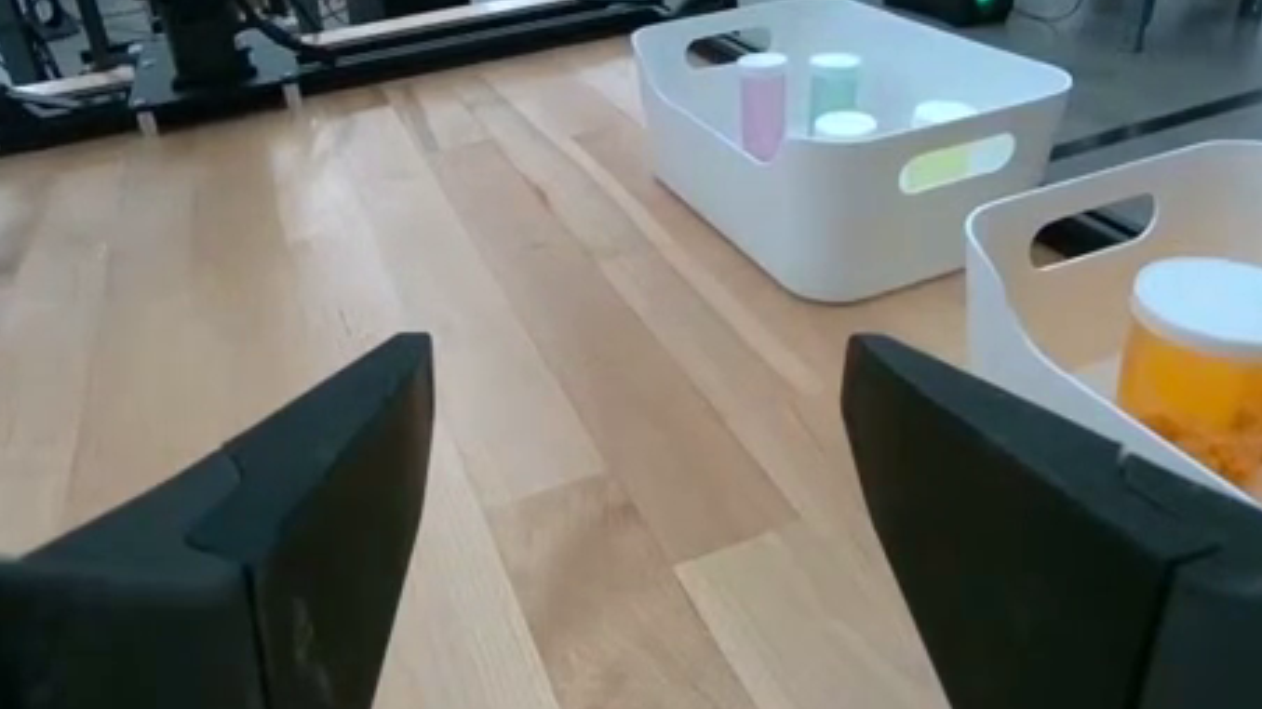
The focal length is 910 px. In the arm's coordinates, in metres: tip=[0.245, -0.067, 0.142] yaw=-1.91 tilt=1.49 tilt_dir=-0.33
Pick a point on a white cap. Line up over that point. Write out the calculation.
White cap: pixel (1232, 311)
Going straight down, the gripper lands: below the picture
Error right in the picture: about 0.175 m
Error up in the picture: about 0.133 m
Picture right, in the arm's axes = (cos(yaw), sin(yaw)) = (cos(-1.91), sin(-1.91)) = (-0.333, -0.943)
Picture up, in the arm's axes = (-sin(yaw), cos(yaw)) = (0.943, -0.333)
Move = error right * picture right + error up * picture up = 0.175 * (-0.333, -0.943) + 0.133 * (0.943, -0.333) = (0.067, -0.209) m
New position = tip + move = (0.245, -0.067) + (0.067, -0.209) = (0.312, -0.276) m
Length of the move = sqrt(0.067^2 + (-0.209)^2) = 0.219 m
Already lined up (within 0.02 m)? 0.219 >= 0.02, so no
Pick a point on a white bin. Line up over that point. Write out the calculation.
White bin: pixel (847, 238)
Going straight down, the gripper lands: below the picture
Error right in the picture: about 0.098 m
Error up in the picture: about 0.250 m
Picture right, in the arm's axes = (cos(yaw), sin(yaw)) = (cos(-1.91), sin(-1.91)) = (-0.333, -0.943)
Picture up, in the arm's axes = (-sin(yaw), cos(yaw)) = (0.943, -0.333)
Move = error right * picture right + error up * picture up = 0.098 * (-0.333, -0.943) + 0.250 * (0.943, -0.333) = (0.203, -0.176) m
New position = tip + move = (0.245, -0.067) + (0.203, -0.176) = (0.448, -0.243) m
Length of the move = sqrt(0.203^2 + (-0.176)^2) = 0.269 m
Already lined up (within 0.02 m)? 0.269 >= 0.02, so no
